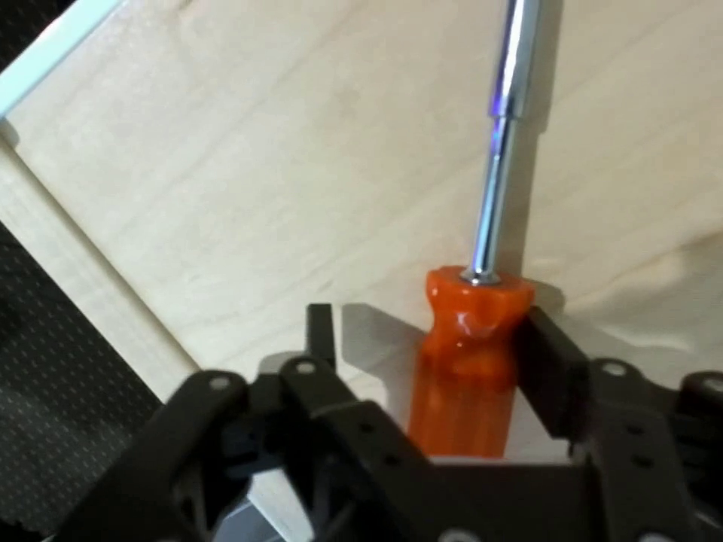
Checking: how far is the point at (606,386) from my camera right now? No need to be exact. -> ~12 cm.
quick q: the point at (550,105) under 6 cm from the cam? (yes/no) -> No.
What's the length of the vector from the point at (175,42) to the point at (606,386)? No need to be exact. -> ~14 cm.
